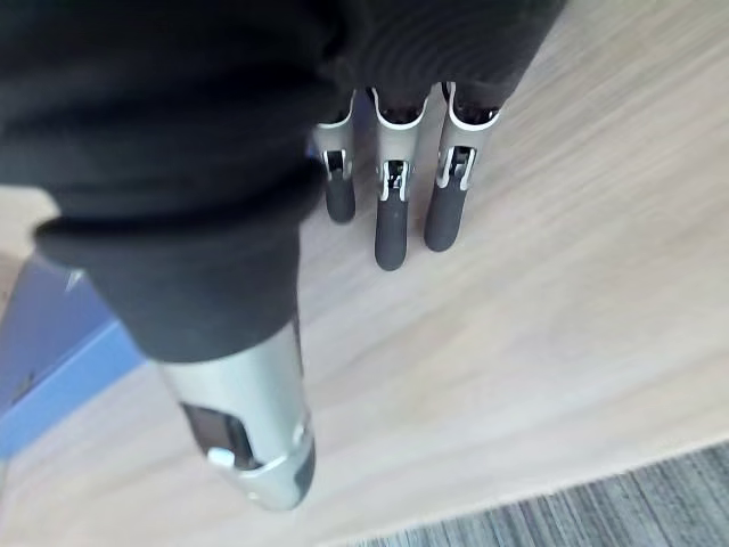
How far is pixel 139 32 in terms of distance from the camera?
0.032m

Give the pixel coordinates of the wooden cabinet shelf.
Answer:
(547, 296)

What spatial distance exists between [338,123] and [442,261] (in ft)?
0.240

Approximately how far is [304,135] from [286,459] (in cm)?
5.3

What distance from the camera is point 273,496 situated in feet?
0.220

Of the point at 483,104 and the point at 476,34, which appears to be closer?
the point at 476,34

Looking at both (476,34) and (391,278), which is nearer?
(476,34)

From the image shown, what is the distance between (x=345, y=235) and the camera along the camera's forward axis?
18.8 cm

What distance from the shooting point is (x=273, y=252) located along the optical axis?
0.048 m

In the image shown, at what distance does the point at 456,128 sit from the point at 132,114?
0.103 metres

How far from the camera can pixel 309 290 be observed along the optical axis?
7.75 inches

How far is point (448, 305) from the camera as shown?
16.8cm

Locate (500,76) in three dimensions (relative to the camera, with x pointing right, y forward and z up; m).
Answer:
(0.024, 0.057, 0.034)

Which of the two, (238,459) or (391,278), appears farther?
(391,278)

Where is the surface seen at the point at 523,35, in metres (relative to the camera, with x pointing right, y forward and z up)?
(0.024, 0.050, 0.036)

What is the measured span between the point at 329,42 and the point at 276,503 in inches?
3.20

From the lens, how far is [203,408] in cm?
5.3

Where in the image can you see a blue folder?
(51, 343)

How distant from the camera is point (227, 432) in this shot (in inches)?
2.47
